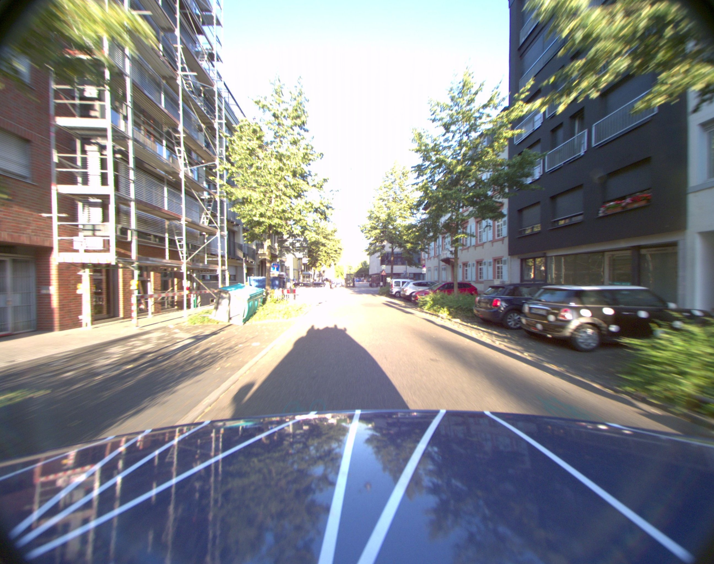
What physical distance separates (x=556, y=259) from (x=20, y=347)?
20634 mm

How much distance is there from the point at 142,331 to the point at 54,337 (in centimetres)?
214

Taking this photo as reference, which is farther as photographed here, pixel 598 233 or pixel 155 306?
pixel 155 306

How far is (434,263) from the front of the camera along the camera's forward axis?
103 ft

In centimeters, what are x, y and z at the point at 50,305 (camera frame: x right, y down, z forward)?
(-960, 65, 782)

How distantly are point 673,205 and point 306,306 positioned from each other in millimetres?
15016

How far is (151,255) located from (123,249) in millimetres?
1465

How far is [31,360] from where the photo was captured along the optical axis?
5.55m

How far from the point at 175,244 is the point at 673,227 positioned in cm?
1944

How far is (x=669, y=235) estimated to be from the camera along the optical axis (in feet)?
27.6

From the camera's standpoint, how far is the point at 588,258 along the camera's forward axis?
479 inches

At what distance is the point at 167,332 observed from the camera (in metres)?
8.41

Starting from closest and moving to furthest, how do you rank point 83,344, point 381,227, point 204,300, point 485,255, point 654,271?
point 83,344 < point 654,271 < point 204,300 < point 485,255 < point 381,227

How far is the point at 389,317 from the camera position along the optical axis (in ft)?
37.2

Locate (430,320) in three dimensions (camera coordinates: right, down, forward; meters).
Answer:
(3.06, 1.53, 10.60)

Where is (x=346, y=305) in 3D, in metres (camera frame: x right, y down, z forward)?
(-0.86, 1.41, 17.39)

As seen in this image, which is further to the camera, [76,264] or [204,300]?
[204,300]

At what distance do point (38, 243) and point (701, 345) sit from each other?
15.0 m

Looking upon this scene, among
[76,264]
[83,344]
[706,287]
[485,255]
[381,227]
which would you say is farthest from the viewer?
[381,227]

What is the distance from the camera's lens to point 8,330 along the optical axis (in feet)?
23.6

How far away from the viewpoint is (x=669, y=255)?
9825 millimetres

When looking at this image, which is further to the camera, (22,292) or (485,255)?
(485,255)

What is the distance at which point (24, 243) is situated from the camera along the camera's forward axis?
7.09 metres
